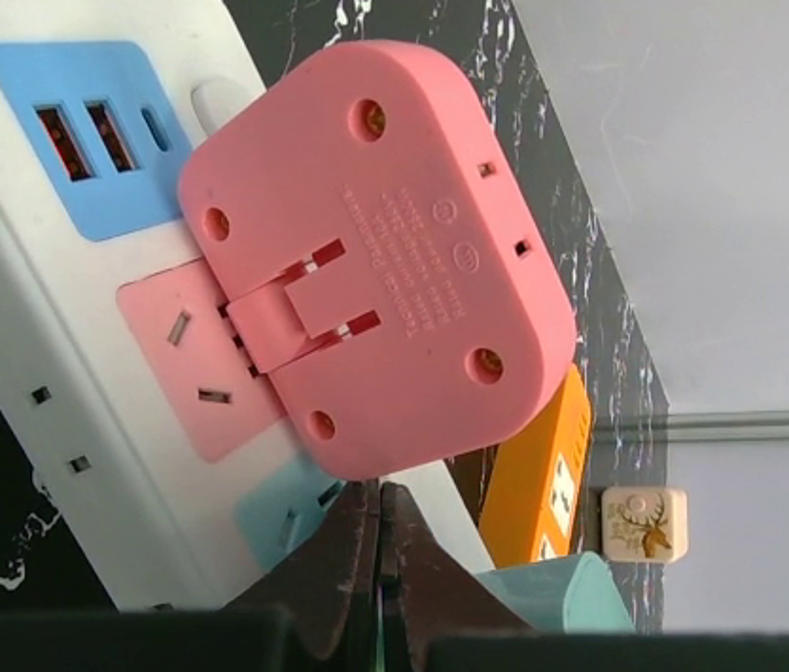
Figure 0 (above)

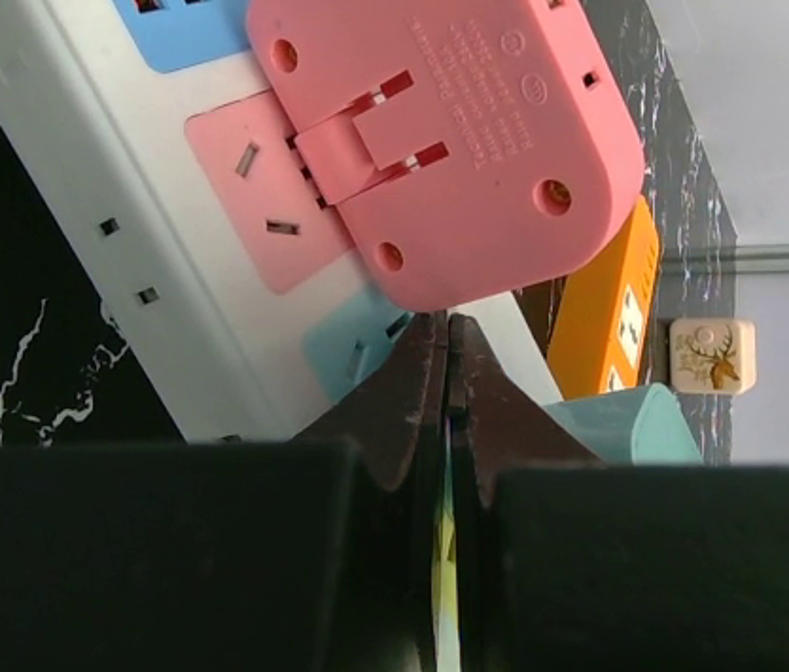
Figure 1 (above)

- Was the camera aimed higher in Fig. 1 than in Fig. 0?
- No.
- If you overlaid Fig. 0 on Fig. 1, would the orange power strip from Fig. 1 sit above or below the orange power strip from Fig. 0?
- Above.
